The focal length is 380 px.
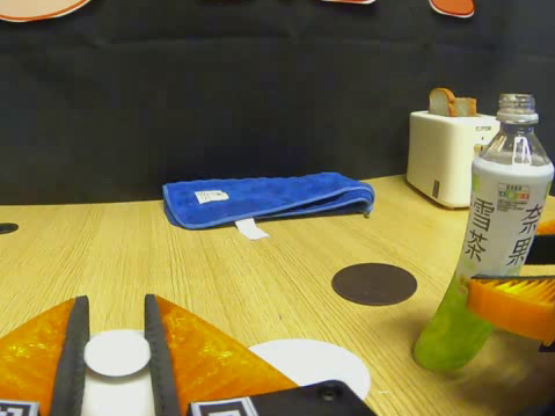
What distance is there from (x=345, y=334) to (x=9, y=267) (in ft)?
1.280

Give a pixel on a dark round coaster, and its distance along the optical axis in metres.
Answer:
(374,283), 0.409 metres

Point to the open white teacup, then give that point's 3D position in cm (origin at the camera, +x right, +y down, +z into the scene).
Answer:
(119, 404), at (-3.6, 6.7, 8.8)

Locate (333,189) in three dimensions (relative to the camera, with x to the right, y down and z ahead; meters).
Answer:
(0.098, -0.032, 0.642)

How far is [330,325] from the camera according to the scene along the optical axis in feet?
1.109

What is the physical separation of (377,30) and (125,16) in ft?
1.541

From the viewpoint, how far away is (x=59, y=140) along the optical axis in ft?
1.828

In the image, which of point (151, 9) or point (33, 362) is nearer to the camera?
point (33, 362)

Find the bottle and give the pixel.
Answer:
(499,211)

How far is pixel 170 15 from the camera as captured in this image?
1.733 ft

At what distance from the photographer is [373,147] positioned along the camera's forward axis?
2.483 ft

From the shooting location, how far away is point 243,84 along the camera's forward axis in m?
0.619

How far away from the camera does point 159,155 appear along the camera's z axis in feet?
2.085

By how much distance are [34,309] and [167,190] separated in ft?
1.299

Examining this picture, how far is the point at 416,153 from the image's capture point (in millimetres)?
707

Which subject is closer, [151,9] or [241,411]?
[241,411]

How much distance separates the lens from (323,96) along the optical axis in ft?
2.196

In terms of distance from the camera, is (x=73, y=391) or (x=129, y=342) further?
(x=129, y=342)

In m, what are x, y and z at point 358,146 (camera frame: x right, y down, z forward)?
(0.172, -0.130, 0.744)

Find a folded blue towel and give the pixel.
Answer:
(268, 197)

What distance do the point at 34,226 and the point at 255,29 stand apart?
21.25 inches
